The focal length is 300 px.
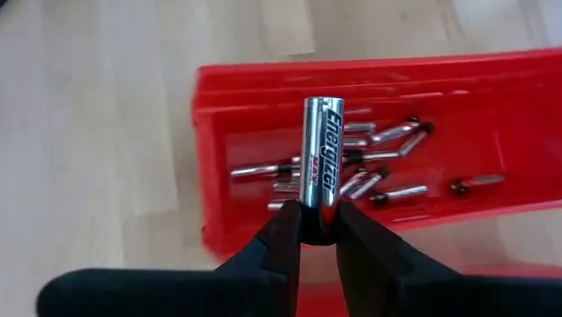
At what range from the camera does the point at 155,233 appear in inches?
9.42

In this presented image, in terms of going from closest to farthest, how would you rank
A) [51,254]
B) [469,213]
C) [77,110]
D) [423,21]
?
[469,213] < [51,254] < [77,110] < [423,21]

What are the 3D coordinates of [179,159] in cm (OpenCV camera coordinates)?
(-8.6, 0.1, 25.2)

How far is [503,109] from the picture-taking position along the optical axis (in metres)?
0.28

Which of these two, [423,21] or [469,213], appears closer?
[469,213]

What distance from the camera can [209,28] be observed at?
0.28 meters

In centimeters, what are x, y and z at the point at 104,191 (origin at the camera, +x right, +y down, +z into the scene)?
(-14.3, 2.7, 24.0)

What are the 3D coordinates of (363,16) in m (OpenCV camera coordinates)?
(0.082, -0.142, 0.300)

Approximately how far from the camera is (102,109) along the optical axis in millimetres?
252

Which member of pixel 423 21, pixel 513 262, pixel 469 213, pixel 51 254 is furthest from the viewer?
pixel 423 21

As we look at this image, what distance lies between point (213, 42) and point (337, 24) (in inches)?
4.77

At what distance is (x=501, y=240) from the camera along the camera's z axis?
27.6 centimetres

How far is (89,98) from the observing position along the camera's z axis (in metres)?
0.25

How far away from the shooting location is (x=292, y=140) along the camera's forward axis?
0.27 metres

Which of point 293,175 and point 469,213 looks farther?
point 293,175

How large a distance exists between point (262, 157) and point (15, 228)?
0.657 ft

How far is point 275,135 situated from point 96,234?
0.17 m

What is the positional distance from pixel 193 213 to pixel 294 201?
0.16 meters

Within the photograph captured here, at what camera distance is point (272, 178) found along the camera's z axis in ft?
0.85

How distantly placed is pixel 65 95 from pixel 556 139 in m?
0.41

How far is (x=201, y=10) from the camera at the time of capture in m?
0.28

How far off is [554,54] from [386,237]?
21.9cm

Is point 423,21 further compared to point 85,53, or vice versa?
point 423,21
